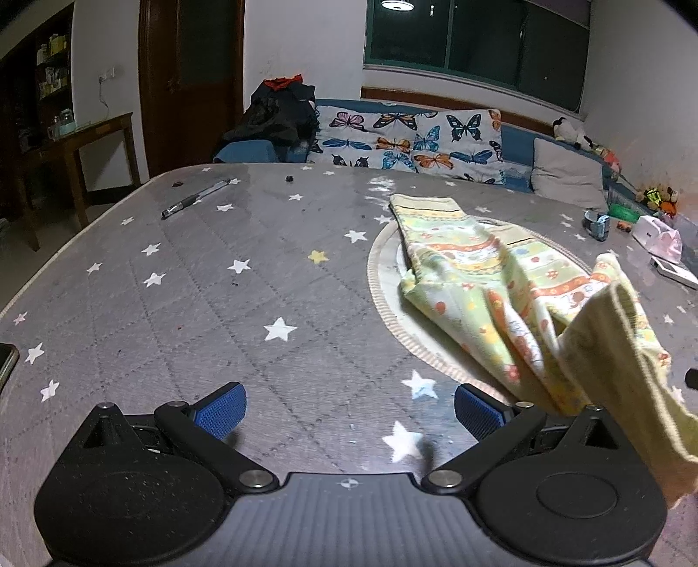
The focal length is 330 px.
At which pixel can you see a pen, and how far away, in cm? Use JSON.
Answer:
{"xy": [196, 196], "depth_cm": 44.5}

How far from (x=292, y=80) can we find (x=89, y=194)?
7.168 feet

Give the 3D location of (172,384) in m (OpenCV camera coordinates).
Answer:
(-0.125, 0.054, 0.198)

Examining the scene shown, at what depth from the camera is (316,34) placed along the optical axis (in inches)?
58.60

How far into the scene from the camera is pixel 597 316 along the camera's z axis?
110 millimetres

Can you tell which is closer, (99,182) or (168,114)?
(168,114)

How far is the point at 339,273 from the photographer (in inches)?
12.23

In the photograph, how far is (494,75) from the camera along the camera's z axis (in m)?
2.065

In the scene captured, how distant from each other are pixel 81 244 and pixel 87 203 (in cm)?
292.8

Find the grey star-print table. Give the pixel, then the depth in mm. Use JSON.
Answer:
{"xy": [218, 296], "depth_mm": 274}

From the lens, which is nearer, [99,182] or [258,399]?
[258,399]

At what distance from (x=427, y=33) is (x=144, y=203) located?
2704 millimetres

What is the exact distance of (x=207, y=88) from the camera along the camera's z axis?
173.7 cm

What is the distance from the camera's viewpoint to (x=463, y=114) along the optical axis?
161.1 cm

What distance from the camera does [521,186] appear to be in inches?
69.66

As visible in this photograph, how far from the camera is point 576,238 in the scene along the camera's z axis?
17.35 inches

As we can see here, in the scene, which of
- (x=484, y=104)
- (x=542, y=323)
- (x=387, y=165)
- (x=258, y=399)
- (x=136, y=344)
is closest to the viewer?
(x=542, y=323)

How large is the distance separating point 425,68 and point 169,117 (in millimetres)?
2053

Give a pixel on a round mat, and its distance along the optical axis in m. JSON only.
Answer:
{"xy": [384, 301], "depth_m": 0.280}

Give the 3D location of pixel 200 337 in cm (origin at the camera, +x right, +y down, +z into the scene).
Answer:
(-11.8, 2.4, 23.4)
